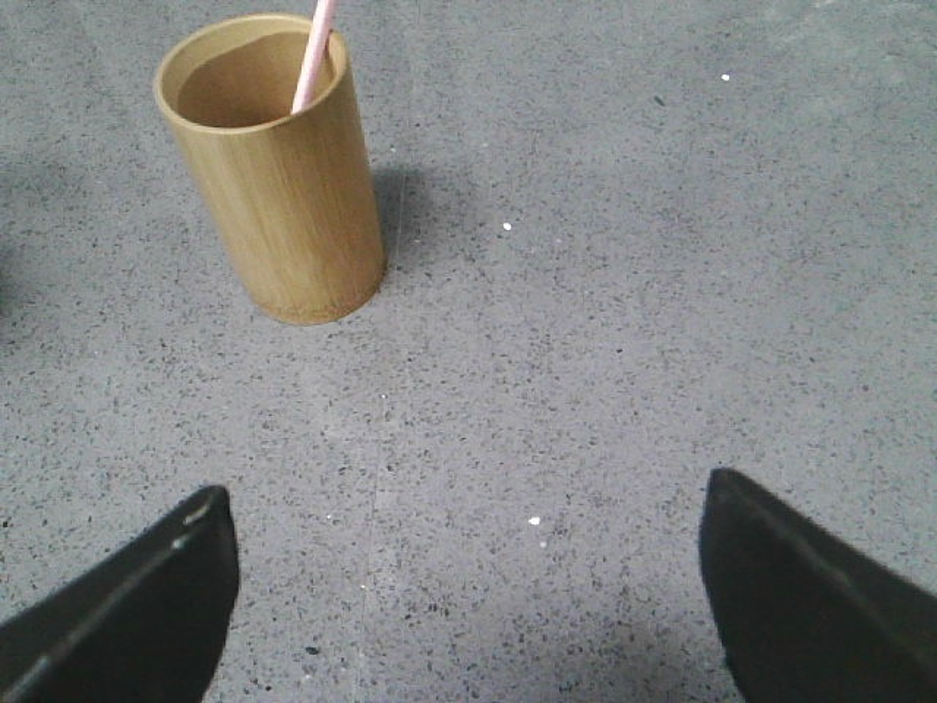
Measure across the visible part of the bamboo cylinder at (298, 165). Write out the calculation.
True size ~ 7.5 cm
Opposite edges: (198, 185), (367, 153)
Size in pixels = sqrt((367 - 198)**2 + (185 - 153)**2) = 172 px
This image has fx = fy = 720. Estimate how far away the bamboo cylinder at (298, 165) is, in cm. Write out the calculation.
Distance from the camera = focal length * true size / size in pixels = 720 * 7.5 / 172 = 31.4 cm
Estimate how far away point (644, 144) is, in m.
0.465
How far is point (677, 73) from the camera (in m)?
0.506
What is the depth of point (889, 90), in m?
0.488
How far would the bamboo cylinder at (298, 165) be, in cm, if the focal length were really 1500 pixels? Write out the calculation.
Distance from the camera = focal length * true size / size in pixels = 1500 * 7.5 / 172 = 65.4 cm
